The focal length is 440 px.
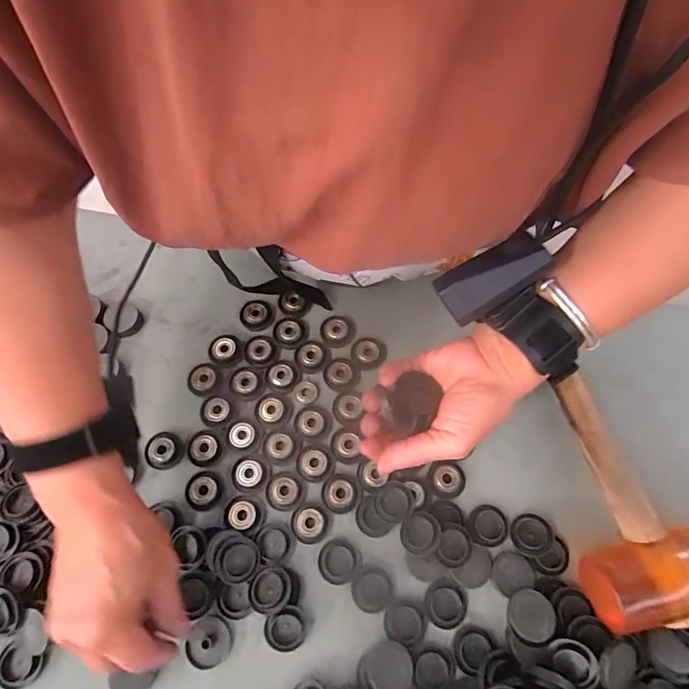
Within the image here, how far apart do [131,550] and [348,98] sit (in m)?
0.271

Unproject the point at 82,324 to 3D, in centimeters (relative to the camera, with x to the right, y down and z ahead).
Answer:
(-16.4, -1.2, 27.6)

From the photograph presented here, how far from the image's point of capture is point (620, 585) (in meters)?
0.308

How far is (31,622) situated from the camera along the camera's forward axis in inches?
12.83

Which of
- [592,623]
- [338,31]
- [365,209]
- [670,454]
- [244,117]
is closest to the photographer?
[338,31]

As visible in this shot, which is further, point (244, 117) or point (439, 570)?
point (439, 570)

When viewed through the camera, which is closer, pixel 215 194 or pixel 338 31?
pixel 338 31

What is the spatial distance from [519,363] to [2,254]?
306 millimetres

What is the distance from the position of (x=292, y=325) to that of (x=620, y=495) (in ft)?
1.032

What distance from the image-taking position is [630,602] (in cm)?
30.8

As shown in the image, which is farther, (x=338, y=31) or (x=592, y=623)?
(x=592, y=623)

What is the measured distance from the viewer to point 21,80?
0.188 meters

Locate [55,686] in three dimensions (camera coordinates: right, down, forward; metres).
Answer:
(-0.213, 0.253, 0.327)

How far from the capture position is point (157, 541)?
0.914ft

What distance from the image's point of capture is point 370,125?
18.8 centimetres

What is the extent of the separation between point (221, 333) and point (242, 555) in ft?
0.678

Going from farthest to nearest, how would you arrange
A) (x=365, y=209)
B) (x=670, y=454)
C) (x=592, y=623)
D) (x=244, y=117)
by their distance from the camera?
(x=670, y=454) > (x=592, y=623) > (x=365, y=209) > (x=244, y=117)

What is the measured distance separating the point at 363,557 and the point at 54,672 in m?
0.244

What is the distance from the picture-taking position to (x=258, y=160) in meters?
0.211

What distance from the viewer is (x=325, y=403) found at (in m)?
0.414

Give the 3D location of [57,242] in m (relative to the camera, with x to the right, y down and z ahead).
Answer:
(-0.171, -0.061, 0.264)

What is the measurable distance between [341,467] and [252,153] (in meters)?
0.273

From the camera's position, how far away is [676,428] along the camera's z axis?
417 millimetres
